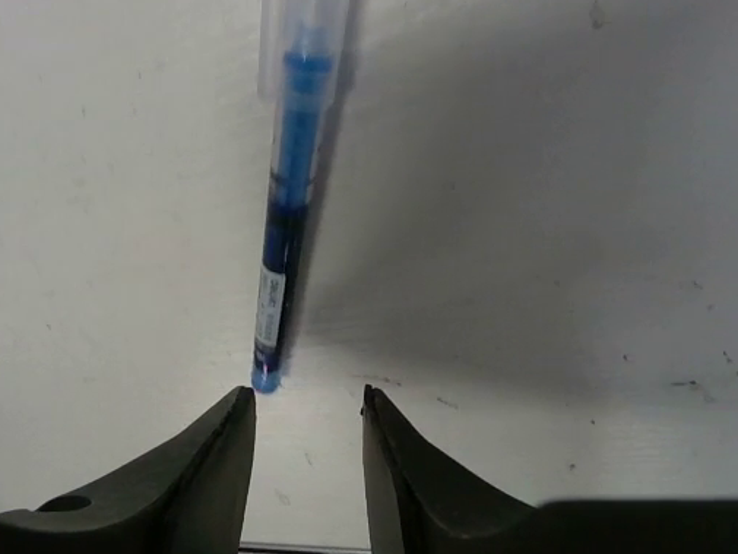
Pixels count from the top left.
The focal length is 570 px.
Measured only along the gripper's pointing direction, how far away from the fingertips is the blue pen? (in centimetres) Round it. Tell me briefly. About 2 cm.
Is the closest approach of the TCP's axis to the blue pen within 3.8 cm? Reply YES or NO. NO
